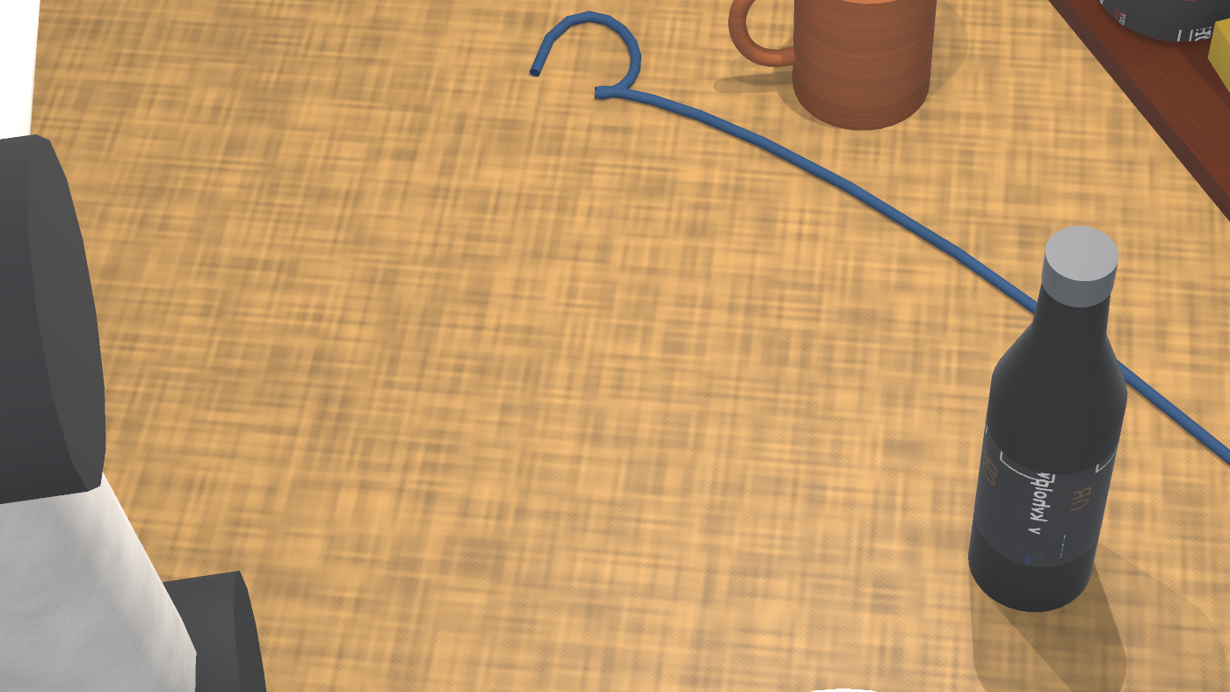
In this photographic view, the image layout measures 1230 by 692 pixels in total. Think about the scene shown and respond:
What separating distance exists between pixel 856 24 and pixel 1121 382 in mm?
317

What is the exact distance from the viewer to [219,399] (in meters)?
1.268

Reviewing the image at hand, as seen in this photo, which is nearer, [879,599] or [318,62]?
[879,599]

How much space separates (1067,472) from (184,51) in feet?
2.025

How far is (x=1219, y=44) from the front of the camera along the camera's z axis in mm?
1348

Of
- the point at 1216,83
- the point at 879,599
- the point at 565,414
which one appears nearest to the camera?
the point at 879,599

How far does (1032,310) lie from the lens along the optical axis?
1277 mm

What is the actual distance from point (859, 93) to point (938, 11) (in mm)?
111

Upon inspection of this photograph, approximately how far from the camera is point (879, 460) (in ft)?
4.024

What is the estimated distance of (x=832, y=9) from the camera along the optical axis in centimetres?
130.1

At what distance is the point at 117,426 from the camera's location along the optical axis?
126.0 centimetres

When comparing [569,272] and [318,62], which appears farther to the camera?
[318,62]

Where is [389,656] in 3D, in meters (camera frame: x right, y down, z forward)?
(-0.108, 0.149, 1.167)

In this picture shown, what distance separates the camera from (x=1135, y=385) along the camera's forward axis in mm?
1243

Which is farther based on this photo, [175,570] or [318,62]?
[318,62]

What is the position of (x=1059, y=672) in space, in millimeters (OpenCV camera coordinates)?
(210, 154, 1147)

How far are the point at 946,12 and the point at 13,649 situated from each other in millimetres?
783

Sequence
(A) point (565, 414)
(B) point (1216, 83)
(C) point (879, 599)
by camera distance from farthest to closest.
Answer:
(B) point (1216, 83) → (A) point (565, 414) → (C) point (879, 599)

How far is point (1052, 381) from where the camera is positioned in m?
1.044

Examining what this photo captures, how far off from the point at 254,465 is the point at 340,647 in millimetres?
120

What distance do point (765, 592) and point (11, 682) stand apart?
43.7cm

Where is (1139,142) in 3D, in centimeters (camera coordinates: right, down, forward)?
(29.1, -11.3, 135.2)

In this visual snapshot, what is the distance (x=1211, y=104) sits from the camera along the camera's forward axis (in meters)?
1.347
